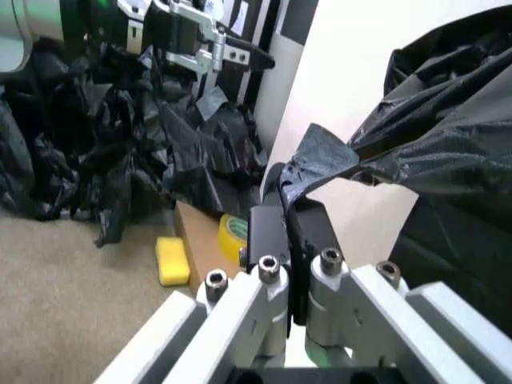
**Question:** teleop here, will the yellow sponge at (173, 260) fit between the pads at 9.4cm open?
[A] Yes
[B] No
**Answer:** [A]

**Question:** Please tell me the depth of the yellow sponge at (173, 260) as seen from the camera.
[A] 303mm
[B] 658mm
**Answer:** [B]

